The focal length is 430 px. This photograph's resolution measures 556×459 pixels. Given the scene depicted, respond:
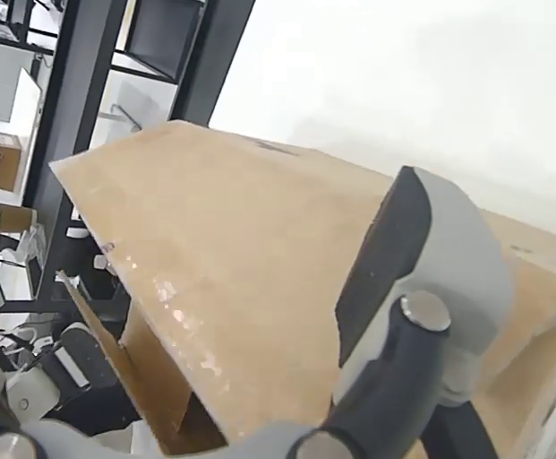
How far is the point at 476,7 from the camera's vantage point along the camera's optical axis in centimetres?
33.2

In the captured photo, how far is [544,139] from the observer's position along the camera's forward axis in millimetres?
309

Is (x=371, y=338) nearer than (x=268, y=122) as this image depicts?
Yes

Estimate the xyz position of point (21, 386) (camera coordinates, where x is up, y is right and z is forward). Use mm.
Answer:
(-133, -211, 350)

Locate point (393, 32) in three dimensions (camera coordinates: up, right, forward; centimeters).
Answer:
(17.4, 10.6, 39.1)

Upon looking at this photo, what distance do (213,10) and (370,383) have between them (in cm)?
111.0

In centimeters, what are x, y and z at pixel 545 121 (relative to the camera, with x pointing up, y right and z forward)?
(7.0, 17.4, 30.7)

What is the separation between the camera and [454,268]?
86 mm

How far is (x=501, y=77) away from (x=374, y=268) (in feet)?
0.959

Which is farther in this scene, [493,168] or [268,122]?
[268,122]

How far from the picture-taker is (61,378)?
36.1 cm

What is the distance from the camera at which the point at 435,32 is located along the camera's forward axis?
1.175 ft

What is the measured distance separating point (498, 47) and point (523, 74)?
0.093ft

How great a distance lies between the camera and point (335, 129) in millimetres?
446

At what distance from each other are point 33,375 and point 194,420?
0.138 meters

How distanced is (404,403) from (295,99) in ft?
1.475

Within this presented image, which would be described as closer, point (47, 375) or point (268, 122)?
point (47, 375)

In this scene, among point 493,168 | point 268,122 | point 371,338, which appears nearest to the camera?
point 371,338

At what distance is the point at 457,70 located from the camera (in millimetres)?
348

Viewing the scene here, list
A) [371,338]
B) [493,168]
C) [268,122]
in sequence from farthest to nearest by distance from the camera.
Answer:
[268,122] → [493,168] → [371,338]

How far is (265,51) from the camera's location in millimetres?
534

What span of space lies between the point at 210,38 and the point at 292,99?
648mm

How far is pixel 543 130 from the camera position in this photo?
30.9 centimetres
